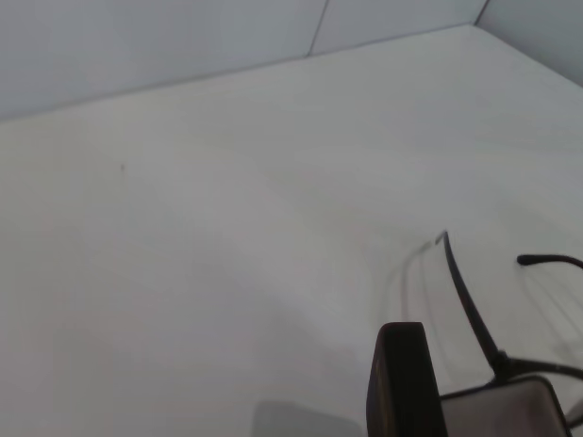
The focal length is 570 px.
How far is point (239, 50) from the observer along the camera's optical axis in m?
0.498

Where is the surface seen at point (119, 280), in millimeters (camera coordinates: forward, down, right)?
(301, 32, -90)

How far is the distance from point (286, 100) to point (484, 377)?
282 millimetres

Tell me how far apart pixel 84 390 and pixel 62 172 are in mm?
148

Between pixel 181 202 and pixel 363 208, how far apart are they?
132 mm

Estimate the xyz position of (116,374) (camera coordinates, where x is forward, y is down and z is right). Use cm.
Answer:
(26.2, 7.1, -7.9)

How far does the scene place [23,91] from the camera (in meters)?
0.365

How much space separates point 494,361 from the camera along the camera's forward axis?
337 millimetres

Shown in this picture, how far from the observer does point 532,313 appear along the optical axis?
1.256 ft

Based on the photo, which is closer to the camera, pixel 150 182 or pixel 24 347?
pixel 24 347

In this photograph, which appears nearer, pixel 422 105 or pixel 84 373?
pixel 84 373

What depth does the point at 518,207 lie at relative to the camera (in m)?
0.481

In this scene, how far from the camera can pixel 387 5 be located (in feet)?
2.105

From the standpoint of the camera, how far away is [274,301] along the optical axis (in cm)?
32.2

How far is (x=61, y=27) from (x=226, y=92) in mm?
149

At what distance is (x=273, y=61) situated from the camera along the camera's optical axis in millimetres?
546

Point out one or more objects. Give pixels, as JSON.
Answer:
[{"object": "case", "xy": [405, 387]}, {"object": "glasses", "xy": [469, 306]}]

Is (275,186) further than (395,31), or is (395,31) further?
(395,31)
